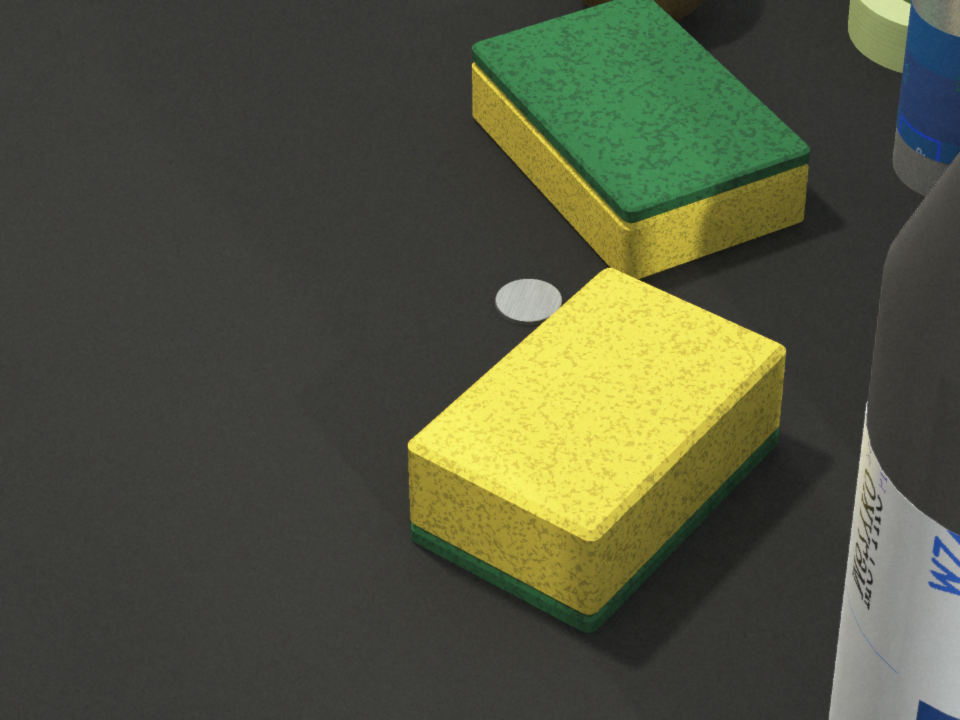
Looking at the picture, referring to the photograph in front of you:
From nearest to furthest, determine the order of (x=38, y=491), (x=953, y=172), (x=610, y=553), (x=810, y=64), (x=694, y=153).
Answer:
(x=953, y=172) < (x=610, y=553) < (x=38, y=491) < (x=694, y=153) < (x=810, y=64)

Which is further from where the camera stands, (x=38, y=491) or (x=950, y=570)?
(x=38, y=491)

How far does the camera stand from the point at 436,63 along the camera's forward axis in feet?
2.899

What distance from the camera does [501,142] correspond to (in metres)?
0.841

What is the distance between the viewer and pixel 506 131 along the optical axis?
2.738ft

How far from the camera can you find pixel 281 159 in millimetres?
843

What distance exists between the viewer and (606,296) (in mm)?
729

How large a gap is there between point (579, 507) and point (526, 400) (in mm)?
44

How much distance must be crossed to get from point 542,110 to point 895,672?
0.320 m

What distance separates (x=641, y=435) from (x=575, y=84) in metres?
0.174

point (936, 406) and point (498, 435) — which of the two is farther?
point (498, 435)

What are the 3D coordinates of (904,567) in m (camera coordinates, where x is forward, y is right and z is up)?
(0.514, 0.085, -0.041)

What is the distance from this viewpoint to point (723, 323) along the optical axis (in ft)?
2.362

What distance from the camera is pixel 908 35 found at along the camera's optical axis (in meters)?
0.803

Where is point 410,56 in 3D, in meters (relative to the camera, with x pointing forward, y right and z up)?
(0.887, -0.024, 0.105)

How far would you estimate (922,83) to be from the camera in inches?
31.54

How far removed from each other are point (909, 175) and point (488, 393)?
0.198 meters
